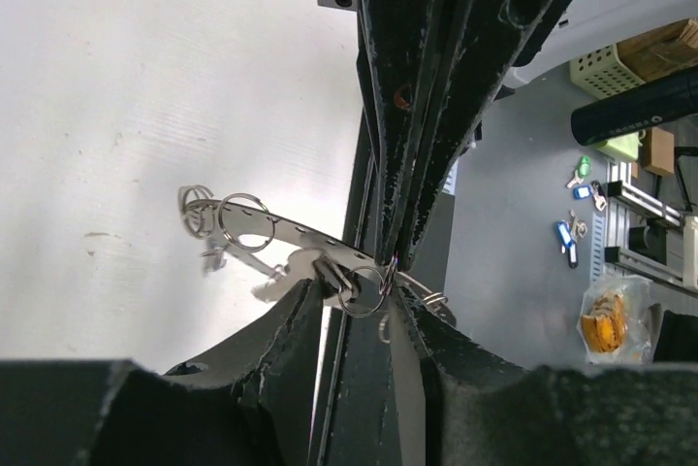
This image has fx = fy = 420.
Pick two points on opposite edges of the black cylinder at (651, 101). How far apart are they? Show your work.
Actual size: about 6.4 cm
Opposite edges: (646, 84), (659, 123)
Size in pixels = sqrt((659 - 646)^2 + (123 - 84)^2) = 41 px
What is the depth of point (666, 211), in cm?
86.7
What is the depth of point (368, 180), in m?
0.504
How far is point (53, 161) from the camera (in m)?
0.342
